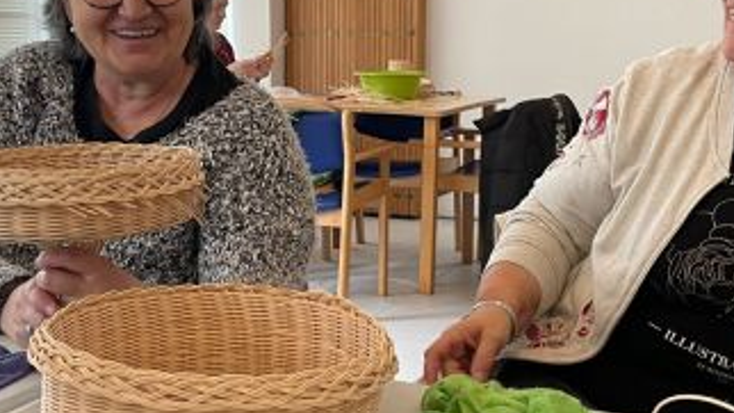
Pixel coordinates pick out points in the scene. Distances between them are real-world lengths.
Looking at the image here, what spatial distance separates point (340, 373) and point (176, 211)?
316mm

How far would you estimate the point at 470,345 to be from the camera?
1.41 meters

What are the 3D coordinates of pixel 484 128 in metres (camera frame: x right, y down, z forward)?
(0.37, -0.25, 3.58)

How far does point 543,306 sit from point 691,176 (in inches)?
10.8

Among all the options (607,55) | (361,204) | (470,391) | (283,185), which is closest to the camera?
(470,391)

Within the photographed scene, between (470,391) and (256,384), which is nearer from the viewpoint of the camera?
(256,384)

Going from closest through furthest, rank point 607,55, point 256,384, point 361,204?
point 256,384, point 361,204, point 607,55

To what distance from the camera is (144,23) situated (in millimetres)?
1560

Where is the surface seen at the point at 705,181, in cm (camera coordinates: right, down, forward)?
(44, -3, 146)

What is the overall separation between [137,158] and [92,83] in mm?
513

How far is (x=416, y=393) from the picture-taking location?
1.09 metres

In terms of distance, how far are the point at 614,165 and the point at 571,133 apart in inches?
64.2

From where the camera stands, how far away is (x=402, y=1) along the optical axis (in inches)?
230

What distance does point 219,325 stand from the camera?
1.10 m

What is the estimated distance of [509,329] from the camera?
1.45 meters

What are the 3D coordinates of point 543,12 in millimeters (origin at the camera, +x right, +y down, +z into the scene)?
(890, -977, 5663)

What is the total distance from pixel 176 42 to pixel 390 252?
359 cm

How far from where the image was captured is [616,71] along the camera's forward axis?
5.59 metres

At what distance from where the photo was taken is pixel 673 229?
145cm

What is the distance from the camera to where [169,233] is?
5.10 ft

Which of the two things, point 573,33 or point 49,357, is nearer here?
point 49,357

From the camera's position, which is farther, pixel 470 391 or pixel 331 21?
pixel 331 21

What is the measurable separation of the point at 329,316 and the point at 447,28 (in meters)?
4.95
